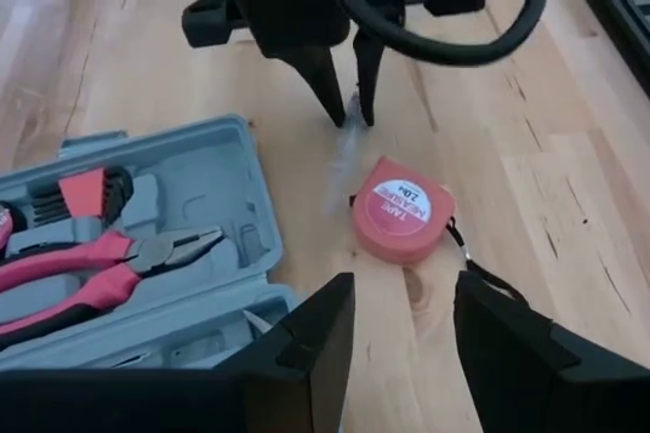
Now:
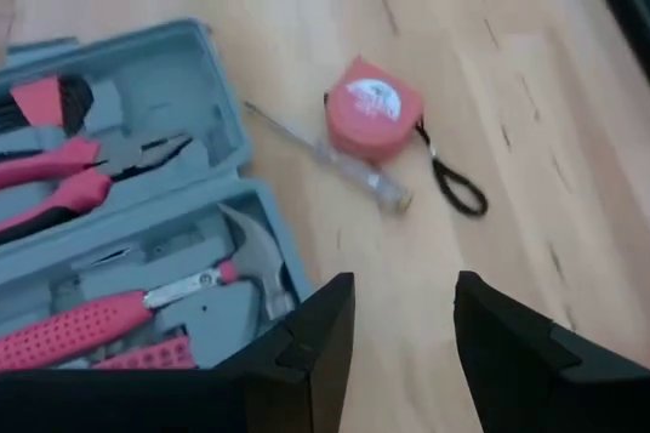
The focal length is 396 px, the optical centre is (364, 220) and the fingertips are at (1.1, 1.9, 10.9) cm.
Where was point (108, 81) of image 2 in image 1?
[150, 175]
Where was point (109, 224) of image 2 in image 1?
[130, 327]
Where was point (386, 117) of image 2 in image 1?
[416, 218]
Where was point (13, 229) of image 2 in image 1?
[33, 327]
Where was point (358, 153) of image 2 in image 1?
[387, 258]
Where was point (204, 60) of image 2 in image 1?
[243, 155]
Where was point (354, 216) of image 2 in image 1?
[383, 327]
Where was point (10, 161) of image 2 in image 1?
[44, 253]
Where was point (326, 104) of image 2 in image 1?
[352, 207]
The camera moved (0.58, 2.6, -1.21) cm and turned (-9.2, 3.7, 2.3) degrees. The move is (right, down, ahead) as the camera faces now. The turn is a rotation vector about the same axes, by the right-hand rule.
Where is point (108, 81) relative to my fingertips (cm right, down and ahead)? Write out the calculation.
Same point in image 1: (150, 175)
Lens distortion: small
With the camera's turn undone = (150, 175) rotated by (9.2, -3.7, -2.3) degrees = (105, 116)
Parallax in y = 116 - 81 = 35 px
Pixels from centre = 116 - 220 = -104 px
Depth = (focal length * move down - pixels from centre * move ahead) / parallax = (396 * 2.6 - (-104) * (-1.21)) / 35 = (1029.6 - 125.84) / 35 = 903.76 / 35 = 25.8 cm
Right of the camera: about -16.9 cm
Down from the camera: about -9.2 cm
Offset = (right, down, depth) - fingertips = (-16.9, -9.2, 25.8) - (1.1, 1.9, 10.9) = (-18.0, -11.1, 14.9) cm
Is that point where the fingertips would close? no
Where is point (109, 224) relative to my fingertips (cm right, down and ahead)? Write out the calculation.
Same point in image 1: (130, 327)
Lens distortion: small
With the camera's turn undone = (130, 327) rotated by (9.2, -3.7, -2.3) degrees = (106, 274)
Parallax in y = 274 - 224 = 50 px
Pixels from centre = 274 - 220 = 54 px
Depth = (focal length * move down - pixels from centre * move ahead) / parallax = (396 * 2.6 - 54 * (-1.21)) / 50 = (1029.6 - (-65.34)) / 50 = 1094.94 / 50 = 21.9 cm
Right of the camera = (x - centre x) * depth / focal length = (109 - 364) * 21.9 / 396 = -14.1 cm
Down from the camera = (y - centre y) * depth / focal length = (224 - 220) * 21.9 / 396 = 0.2 cm
Offset = (right, down, depth) - fingertips = (-14.1, 0.2, 21.9) - (1.1, 1.9, 10.9) = (-15.2, -1.7, 11.0) cm
Is that point where the fingertips would close? no
